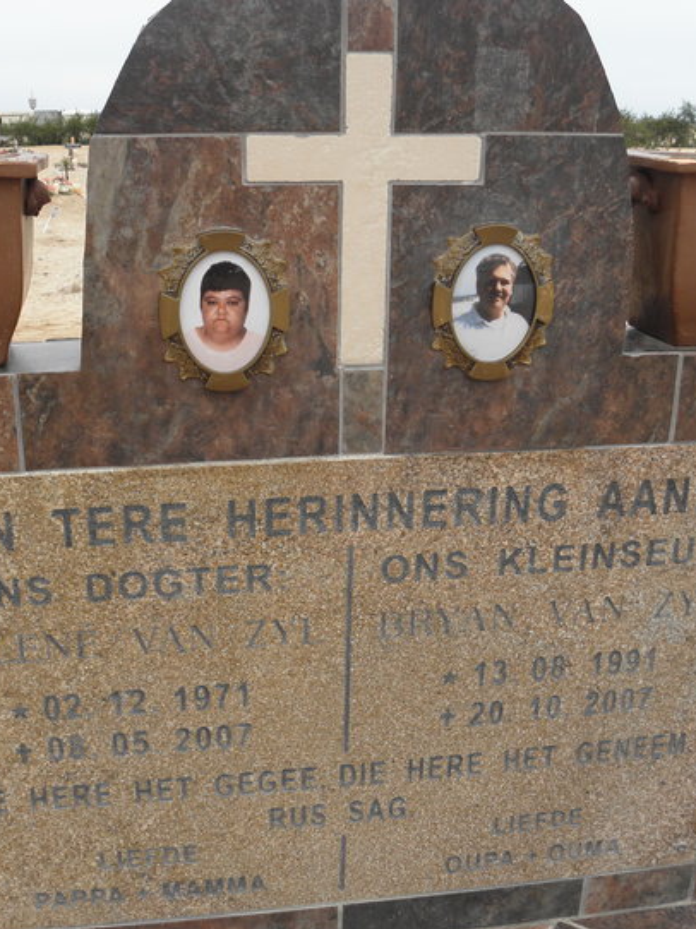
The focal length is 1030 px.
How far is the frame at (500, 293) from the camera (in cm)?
107.3
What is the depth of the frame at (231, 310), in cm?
104.0
